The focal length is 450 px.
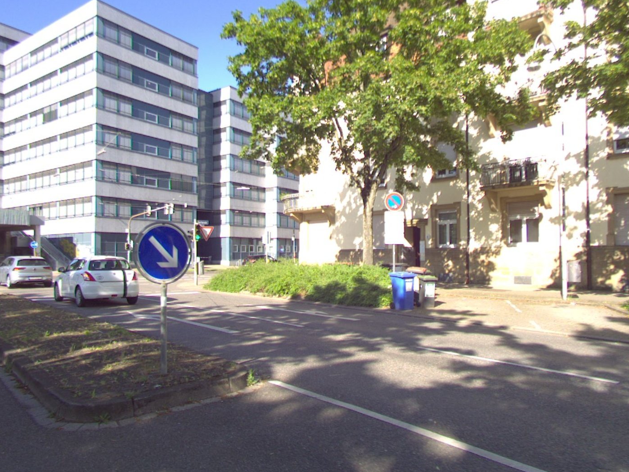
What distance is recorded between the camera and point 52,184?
53181mm

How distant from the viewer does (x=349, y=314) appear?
12.4m

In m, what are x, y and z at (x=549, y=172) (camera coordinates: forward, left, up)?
(18.48, -9.67, 2.52)

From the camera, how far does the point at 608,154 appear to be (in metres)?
17.1

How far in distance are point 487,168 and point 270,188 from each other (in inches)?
1984

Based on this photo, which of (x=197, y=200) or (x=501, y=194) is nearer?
(x=501, y=194)

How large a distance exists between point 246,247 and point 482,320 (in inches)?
2205

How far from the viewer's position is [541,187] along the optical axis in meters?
17.9

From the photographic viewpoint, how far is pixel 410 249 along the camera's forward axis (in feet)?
82.0

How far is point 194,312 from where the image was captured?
494 inches

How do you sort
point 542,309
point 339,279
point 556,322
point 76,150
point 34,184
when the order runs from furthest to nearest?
point 34,184 → point 76,150 → point 339,279 → point 542,309 → point 556,322

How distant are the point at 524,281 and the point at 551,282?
1111 millimetres

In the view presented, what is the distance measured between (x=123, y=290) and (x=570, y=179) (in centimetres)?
1695

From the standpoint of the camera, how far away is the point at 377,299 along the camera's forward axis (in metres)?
13.7

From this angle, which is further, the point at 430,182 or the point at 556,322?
the point at 430,182

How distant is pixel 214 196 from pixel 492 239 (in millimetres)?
49599

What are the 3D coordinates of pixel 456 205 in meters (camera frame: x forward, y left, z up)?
(21.75, -6.89, 1.42)

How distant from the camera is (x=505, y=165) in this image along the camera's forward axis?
19.0 metres

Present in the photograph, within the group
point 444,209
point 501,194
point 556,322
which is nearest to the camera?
point 556,322

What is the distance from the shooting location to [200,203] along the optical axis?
206ft

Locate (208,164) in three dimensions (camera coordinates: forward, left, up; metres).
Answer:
(63.85, 14.89, 9.77)

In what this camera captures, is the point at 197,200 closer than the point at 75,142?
No

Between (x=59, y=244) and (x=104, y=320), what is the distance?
47.7 metres
